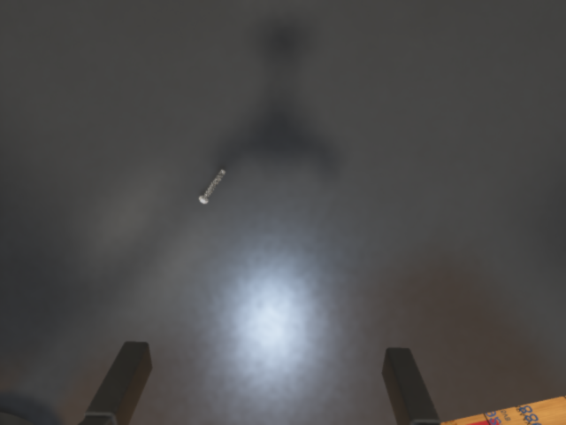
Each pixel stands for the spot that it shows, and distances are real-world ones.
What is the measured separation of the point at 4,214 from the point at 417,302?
27.2 cm

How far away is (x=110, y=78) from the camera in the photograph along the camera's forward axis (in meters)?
0.188

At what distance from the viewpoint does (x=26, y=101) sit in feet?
0.634

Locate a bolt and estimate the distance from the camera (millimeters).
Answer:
[211,188], 210 millimeters

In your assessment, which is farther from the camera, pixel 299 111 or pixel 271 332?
pixel 271 332

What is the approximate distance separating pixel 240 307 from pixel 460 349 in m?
0.165

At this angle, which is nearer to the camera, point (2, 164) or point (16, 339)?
point (2, 164)

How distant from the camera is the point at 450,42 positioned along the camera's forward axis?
0.181m

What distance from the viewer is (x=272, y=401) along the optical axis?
0.292m

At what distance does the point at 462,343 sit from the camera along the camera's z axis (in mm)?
265

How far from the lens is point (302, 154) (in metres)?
0.205

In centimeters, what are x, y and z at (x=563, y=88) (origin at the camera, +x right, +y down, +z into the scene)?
(14.8, -6.5, 19.0)

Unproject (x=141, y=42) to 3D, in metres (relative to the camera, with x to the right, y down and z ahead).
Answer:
(-0.071, -0.085, 0.181)

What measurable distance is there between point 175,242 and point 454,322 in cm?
20.1

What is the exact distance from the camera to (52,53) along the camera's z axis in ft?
0.601

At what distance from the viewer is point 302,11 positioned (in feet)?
0.574

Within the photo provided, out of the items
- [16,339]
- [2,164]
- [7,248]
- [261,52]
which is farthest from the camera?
[16,339]

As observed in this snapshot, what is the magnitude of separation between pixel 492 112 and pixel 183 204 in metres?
0.182
